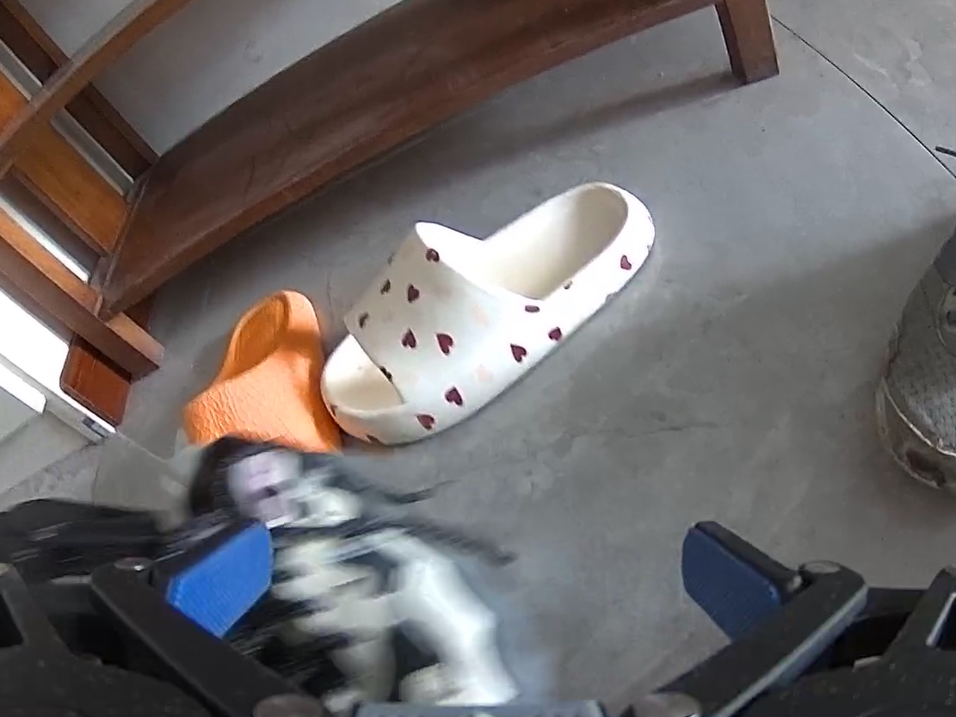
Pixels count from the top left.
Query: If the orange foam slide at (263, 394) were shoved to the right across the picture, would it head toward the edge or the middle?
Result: the middle
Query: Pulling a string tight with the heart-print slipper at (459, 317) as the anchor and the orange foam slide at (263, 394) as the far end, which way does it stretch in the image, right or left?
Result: left
